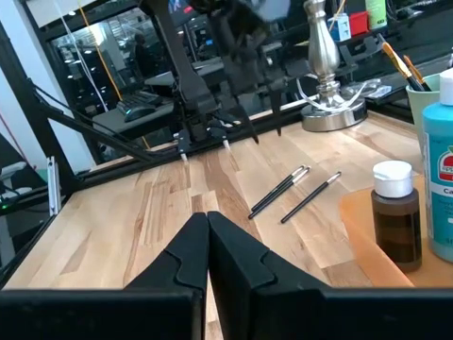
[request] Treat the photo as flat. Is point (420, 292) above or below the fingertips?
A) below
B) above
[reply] A)
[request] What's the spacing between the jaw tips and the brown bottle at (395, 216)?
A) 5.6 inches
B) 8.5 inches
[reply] B)
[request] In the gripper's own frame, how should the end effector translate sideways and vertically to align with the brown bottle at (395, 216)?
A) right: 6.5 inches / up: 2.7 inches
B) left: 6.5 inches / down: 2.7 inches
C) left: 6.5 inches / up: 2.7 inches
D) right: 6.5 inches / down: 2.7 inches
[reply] D)
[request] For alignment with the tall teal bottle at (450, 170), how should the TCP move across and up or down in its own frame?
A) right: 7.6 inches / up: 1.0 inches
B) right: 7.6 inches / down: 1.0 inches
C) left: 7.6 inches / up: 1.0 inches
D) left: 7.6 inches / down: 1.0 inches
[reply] B)
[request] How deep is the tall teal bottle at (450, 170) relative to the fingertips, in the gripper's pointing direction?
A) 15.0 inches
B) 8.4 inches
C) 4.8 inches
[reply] C)
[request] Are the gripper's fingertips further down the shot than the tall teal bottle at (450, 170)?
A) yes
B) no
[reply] A)
